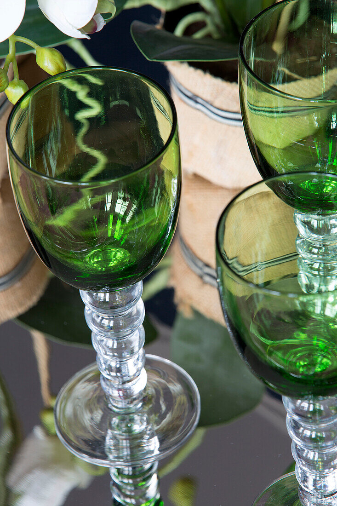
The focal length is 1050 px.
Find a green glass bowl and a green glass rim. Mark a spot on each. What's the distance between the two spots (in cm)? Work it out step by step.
Green glass bowl: at (96, 175), depth ≈ 51.6 cm
Green glass rim: at (80, 71), depth ≈ 49.0 cm
Offset in the image plane ≈ 4.7 cm
Depth offset = 51.6 − 49.0 = 2.6 cm
Distance = √(offset in the image plane² + depth offset²) = √(4.7² + 2.6²) = 5.4 cm
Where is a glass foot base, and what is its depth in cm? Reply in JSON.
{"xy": [127, 429], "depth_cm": 54.2}
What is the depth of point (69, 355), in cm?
56.8
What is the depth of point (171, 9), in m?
0.616
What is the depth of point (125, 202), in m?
0.464
